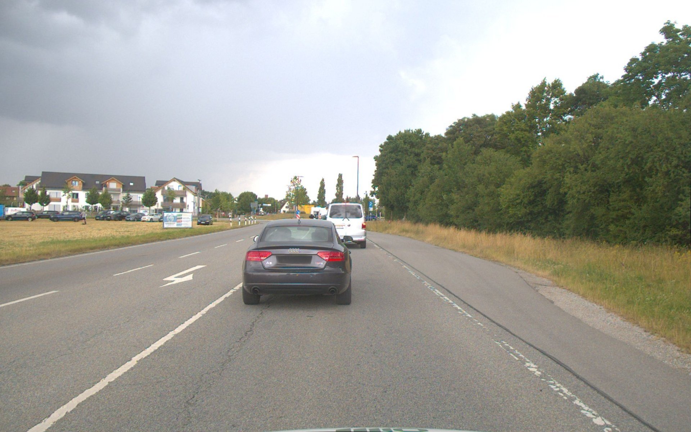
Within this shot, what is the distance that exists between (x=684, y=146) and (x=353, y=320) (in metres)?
18.1

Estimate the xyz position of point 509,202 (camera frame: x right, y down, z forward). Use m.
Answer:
(9.35, -0.58, 34.31)

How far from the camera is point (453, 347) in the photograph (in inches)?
264

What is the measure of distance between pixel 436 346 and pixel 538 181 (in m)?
28.5

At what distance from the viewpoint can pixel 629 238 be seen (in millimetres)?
24555

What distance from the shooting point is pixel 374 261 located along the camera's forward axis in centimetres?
1912

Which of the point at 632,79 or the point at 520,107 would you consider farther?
the point at 520,107

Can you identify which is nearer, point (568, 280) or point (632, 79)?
point (568, 280)

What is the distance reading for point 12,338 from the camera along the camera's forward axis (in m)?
7.14

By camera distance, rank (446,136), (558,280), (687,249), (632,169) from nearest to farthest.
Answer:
1. (558,280)
2. (687,249)
3. (632,169)
4. (446,136)

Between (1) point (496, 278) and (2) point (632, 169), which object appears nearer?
(1) point (496, 278)

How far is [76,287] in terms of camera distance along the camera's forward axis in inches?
478

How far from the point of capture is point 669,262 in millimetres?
15167

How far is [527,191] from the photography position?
33.1 meters

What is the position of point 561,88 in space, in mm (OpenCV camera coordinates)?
(18425, -10324, 50883)

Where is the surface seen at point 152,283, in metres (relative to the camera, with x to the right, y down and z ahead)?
(-4.39, 1.50, 12.85)

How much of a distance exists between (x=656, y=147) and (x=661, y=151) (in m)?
0.22

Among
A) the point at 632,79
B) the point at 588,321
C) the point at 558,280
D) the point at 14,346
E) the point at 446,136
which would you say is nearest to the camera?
the point at 14,346

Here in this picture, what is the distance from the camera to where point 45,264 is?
18041mm

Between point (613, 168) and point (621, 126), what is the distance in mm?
1896

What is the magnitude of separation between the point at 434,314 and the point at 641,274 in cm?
882

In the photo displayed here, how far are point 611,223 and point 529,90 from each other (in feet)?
90.9

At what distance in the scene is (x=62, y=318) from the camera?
28.1 feet
